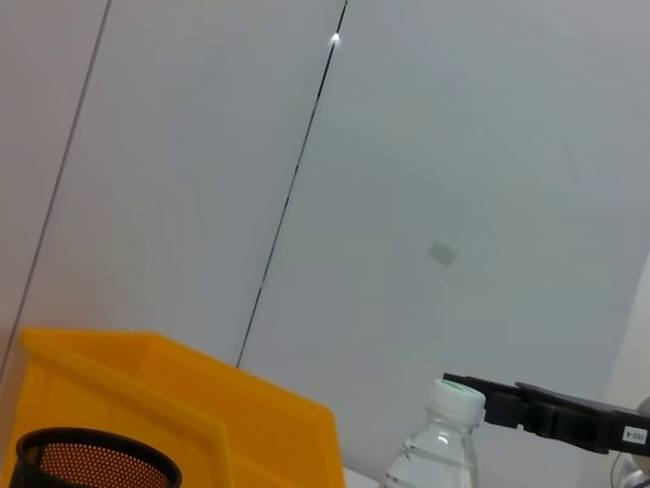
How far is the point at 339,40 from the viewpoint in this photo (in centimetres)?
92.7

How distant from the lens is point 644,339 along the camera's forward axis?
7.451 ft

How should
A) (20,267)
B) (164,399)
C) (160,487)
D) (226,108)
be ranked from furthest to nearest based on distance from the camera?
1. (226,108)
2. (20,267)
3. (164,399)
4. (160,487)

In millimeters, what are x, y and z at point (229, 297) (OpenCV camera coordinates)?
(-110, 61, 869)

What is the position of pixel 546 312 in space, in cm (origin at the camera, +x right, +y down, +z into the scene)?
(24.1, 7.4, 84.4)

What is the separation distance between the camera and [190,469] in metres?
0.46

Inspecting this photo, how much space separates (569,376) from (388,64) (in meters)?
0.41

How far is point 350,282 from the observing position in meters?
0.91

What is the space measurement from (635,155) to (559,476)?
1.149 feet

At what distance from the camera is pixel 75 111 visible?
0.55 metres

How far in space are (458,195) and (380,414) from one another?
10.59 inches

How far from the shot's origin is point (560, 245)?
0.84m

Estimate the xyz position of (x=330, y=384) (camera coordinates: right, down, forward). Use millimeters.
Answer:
(7, 168, 909)

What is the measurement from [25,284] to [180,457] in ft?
0.61

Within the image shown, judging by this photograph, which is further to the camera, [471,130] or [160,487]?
[471,130]

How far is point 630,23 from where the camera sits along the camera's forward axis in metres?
0.83

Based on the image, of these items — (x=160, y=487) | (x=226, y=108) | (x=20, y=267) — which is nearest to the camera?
(x=160, y=487)

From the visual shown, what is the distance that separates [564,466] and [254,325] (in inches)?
15.12

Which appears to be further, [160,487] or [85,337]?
[85,337]

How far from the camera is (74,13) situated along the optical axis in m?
0.52

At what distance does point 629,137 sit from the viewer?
828 millimetres

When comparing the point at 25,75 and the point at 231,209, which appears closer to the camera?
the point at 25,75

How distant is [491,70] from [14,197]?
0.56 meters
